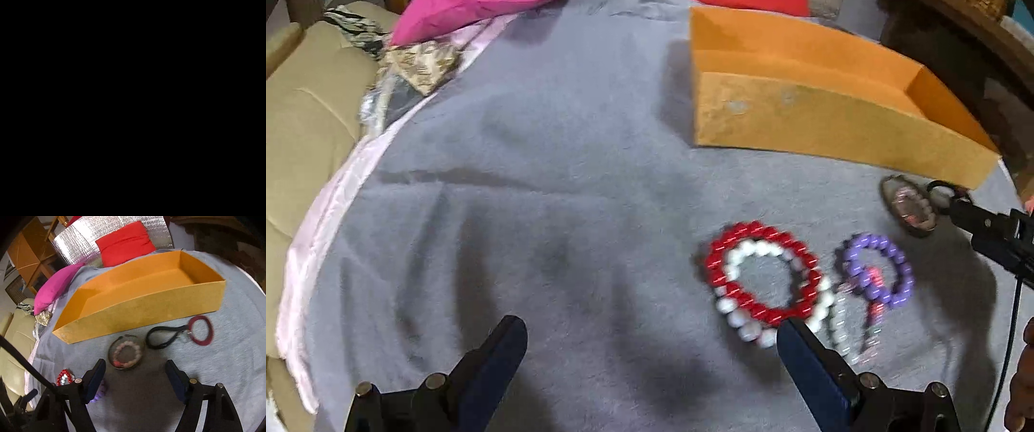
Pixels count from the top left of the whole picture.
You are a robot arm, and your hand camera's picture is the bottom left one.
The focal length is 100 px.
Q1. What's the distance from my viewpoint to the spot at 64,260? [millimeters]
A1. About 639 mm.

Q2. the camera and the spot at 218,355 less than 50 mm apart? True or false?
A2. False.

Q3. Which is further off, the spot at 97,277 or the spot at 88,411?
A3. The spot at 97,277.

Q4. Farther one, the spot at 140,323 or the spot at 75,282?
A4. The spot at 75,282.

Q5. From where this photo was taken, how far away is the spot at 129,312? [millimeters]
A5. About 146 mm.

